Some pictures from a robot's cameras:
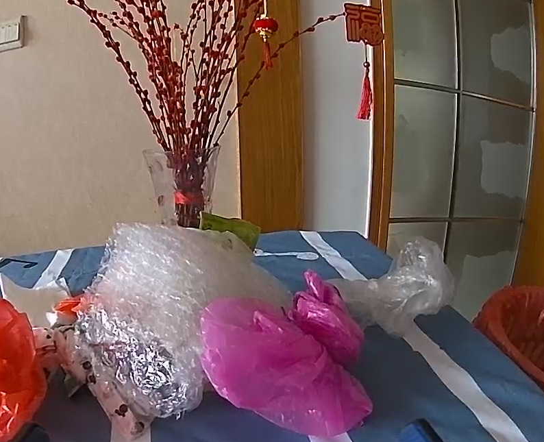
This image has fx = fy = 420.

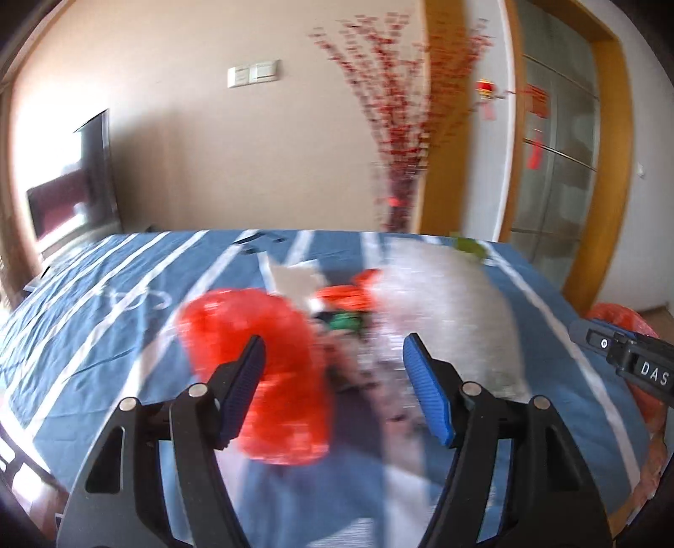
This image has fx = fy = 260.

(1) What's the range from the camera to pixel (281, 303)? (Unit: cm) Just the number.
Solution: 20.6
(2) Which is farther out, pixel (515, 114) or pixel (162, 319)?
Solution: pixel (515, 114)
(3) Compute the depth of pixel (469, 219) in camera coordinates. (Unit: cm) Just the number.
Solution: 89.8
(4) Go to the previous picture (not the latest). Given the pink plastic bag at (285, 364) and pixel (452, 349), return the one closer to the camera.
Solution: pink plastic bag at (285, 364)
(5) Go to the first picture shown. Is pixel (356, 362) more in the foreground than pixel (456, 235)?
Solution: yes
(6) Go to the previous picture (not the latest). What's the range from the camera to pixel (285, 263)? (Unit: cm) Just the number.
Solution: 56.3
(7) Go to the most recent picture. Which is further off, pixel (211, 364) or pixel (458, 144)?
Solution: pixel (458, 144)
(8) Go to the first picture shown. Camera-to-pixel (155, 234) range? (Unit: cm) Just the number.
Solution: 34.7
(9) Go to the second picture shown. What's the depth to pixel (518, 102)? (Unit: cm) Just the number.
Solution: 62.0
